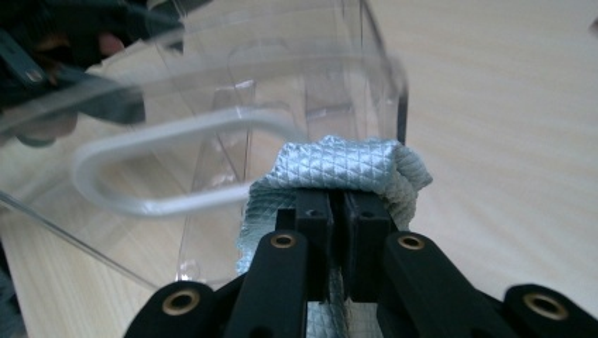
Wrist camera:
**What is the depth value of point (498, 166)? Use mm. Roughly is fine. Don't use digits.**
Two hundred sixteen millimetres

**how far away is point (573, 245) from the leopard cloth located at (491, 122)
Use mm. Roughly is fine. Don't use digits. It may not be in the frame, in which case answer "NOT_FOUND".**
NOT_FOUND

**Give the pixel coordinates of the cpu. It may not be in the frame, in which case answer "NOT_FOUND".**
NOT_FOUND

**If I'm looking through this camera, how far away is point (512, 89)? Use mm. Roughly is fine. Don't use digits.**
Two hundred sixty-two millimetres

**Where in the image can you see a light blue cloth? It may not be in the frame, in which case answer "NOT_FOUND".**
(339, 175)

